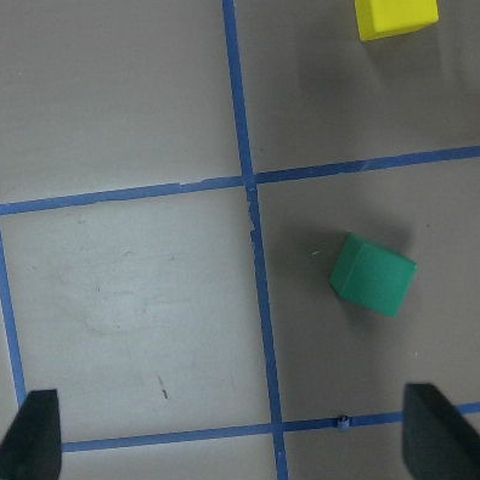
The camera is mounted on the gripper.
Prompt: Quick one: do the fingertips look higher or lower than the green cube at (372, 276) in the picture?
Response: Lower.

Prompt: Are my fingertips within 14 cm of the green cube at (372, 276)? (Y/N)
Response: N.

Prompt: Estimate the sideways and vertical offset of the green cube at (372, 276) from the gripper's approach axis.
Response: Right: 14.0 cm, down: 4.2 cm.

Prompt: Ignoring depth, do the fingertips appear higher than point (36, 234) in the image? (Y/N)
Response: N.

